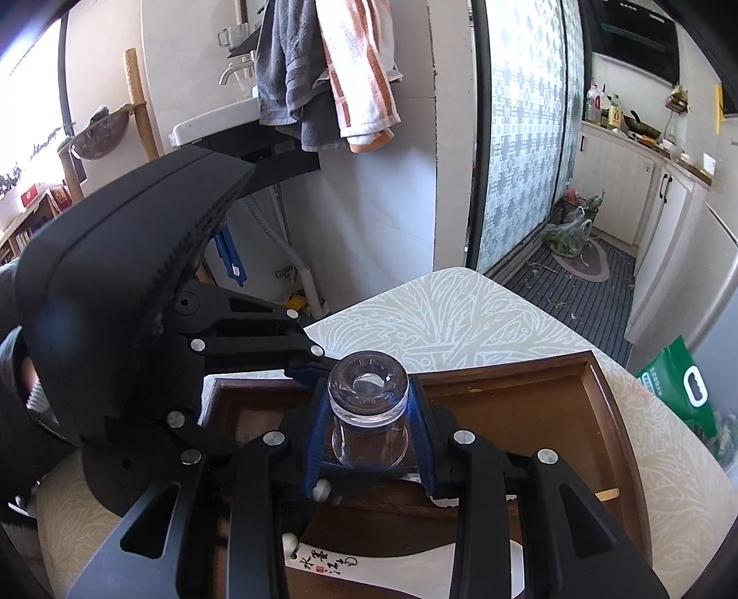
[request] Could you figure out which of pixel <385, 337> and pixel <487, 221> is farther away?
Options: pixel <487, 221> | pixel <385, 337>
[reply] pixel <487, 221>
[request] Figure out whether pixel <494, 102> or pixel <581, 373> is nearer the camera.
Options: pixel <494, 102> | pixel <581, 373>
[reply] pixel <581, 373>
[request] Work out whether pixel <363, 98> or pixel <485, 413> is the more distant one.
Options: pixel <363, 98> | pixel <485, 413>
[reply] pixel <363, 98>
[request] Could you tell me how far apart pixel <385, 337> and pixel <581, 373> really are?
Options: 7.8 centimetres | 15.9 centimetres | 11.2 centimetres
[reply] 15.9 centimetres
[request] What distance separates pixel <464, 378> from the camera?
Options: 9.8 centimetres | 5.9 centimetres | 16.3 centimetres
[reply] 16.3 centimetres
